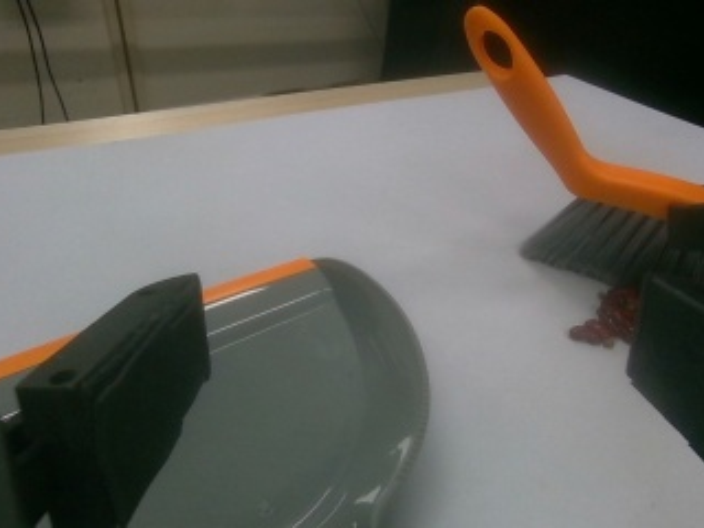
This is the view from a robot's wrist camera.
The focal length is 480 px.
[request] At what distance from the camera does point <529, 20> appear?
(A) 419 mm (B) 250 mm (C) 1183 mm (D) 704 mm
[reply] (C)
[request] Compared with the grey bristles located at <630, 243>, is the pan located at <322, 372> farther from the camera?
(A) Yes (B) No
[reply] (B)
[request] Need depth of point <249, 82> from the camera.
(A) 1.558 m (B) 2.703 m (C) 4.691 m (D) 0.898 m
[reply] (A)
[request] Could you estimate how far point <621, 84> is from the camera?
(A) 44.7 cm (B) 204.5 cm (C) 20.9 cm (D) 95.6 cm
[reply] (D)
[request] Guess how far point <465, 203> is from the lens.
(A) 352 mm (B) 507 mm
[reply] (A)
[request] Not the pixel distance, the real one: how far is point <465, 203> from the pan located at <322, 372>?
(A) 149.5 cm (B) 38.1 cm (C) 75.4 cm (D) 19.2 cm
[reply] (D)
